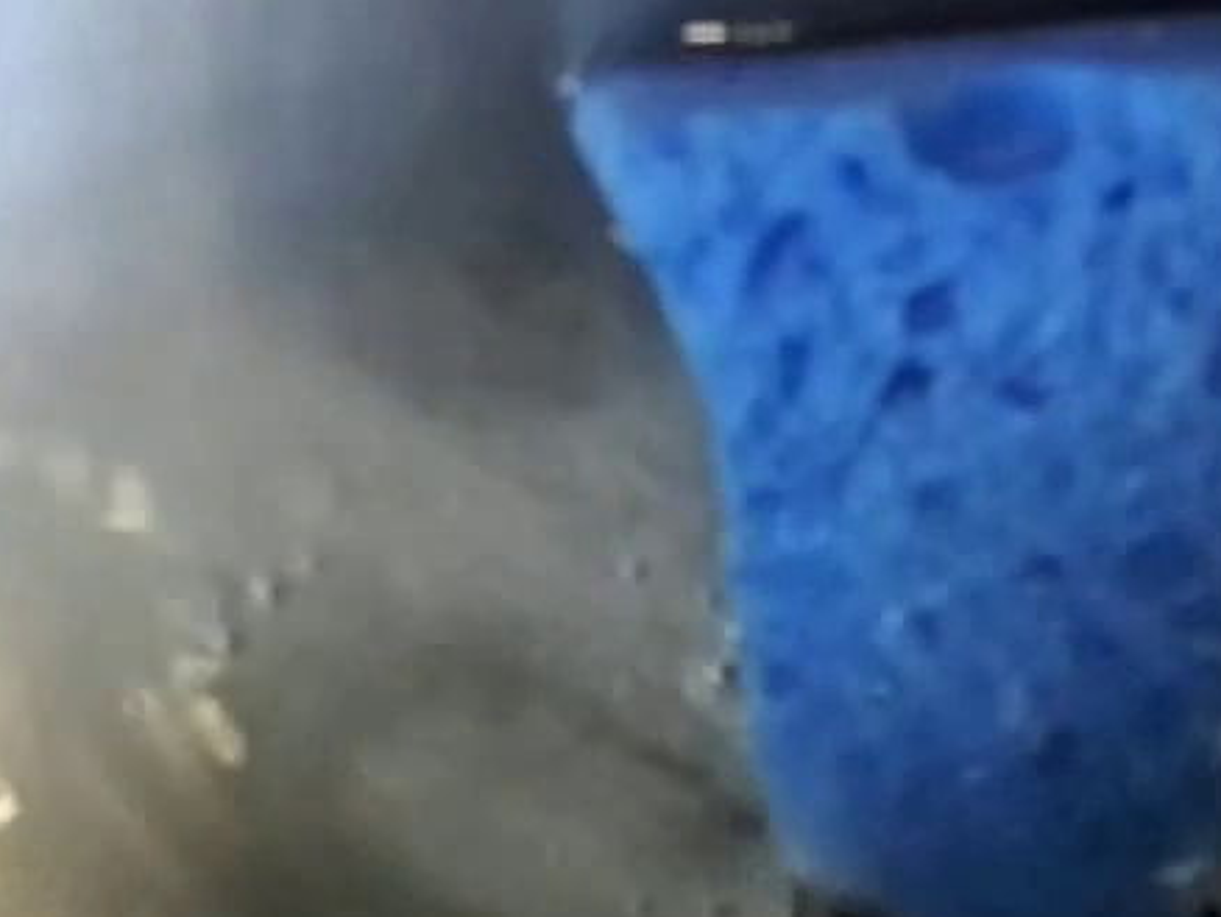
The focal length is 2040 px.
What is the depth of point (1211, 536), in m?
0.132
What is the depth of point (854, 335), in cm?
12.7
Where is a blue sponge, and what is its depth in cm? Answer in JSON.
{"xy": [1205, 316], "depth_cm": 12.5}
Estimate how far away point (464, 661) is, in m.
0.162
